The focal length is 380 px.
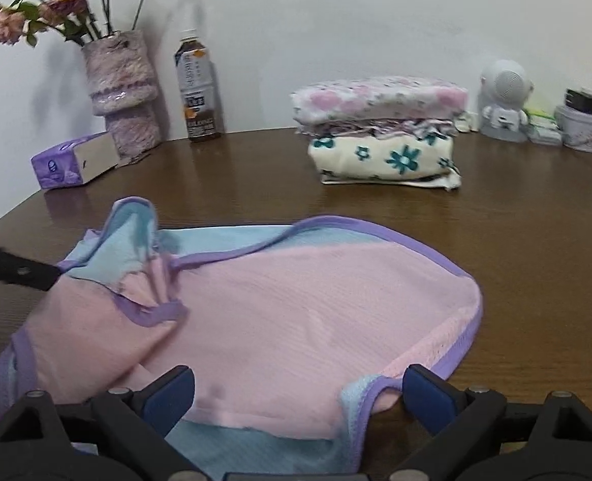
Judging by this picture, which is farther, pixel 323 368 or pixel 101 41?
pixel 101 41

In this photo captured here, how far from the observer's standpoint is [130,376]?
0.624ft

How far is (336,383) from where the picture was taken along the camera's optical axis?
176 millimetres

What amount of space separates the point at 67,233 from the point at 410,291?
1.258ft

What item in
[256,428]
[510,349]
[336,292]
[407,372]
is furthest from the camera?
[336,292]

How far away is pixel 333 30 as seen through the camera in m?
0.577

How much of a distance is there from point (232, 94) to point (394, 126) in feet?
1.337

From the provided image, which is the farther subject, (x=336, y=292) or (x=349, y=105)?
(x=349, y=105)

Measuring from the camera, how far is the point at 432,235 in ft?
0.959

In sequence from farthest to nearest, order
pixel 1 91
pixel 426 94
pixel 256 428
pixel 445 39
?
pixel 1 91 > pixel 445 39 > pixel 426 94 > pixel 256 428

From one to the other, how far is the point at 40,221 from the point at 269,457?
1.572ft

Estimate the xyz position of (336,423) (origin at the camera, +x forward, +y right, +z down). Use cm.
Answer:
(15.6, 1.8, 8.2)

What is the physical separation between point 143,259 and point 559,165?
19.99 inches

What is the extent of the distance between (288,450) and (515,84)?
1.914ft

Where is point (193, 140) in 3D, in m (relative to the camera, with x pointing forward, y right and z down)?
(0.663, -0.187, -0.185)

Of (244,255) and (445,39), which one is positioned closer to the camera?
(244,255)

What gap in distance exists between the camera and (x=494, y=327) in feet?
0.648

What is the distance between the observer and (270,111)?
26.59 inches

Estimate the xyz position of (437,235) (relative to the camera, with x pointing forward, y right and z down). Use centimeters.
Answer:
(29.2, 11.3, -0.5)

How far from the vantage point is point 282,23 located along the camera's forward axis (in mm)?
588

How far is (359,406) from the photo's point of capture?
14.9 cm

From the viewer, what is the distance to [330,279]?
0.826 feet

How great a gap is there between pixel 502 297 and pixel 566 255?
9.2cm
